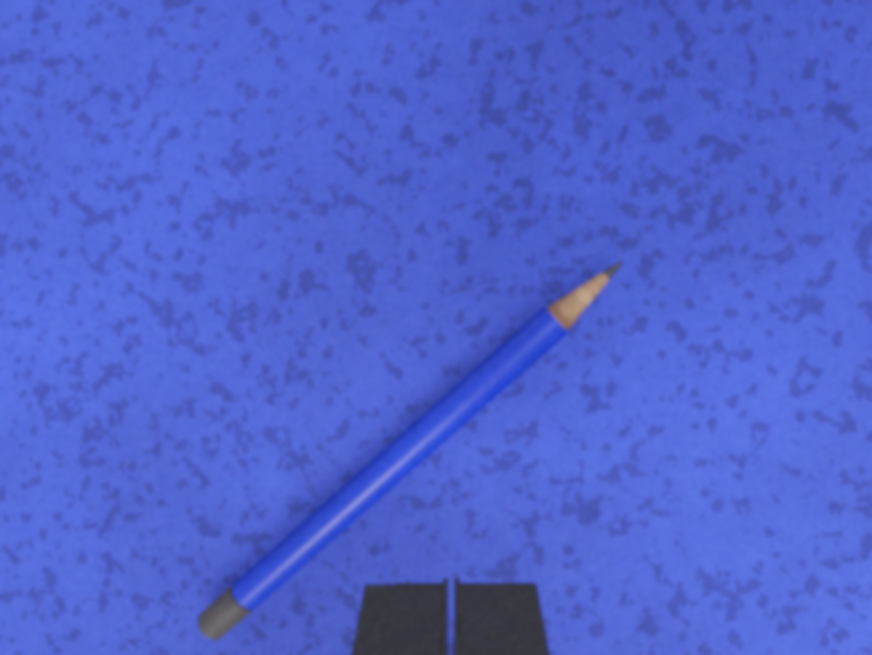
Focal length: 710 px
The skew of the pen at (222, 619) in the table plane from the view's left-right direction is 42 deg.
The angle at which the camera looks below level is 78 deg.
